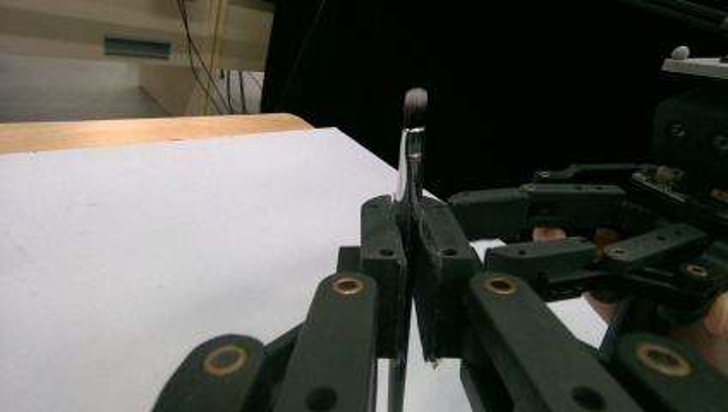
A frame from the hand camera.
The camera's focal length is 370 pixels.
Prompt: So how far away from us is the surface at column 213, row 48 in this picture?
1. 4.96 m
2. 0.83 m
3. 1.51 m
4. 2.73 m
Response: 3

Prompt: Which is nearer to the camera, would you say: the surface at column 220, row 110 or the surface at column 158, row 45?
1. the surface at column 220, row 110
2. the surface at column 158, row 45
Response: 2

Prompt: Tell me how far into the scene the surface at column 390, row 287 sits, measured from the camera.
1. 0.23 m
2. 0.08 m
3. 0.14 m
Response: 2

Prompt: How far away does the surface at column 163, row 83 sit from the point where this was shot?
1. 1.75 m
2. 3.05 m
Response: 1

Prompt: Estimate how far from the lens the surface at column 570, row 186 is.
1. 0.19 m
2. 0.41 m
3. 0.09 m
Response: 1

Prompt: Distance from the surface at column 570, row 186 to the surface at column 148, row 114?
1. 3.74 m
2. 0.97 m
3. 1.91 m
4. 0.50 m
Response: 3

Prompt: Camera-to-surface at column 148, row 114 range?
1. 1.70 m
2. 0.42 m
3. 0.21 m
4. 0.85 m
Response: 1

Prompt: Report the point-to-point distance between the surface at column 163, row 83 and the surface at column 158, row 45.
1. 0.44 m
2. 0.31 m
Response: 1

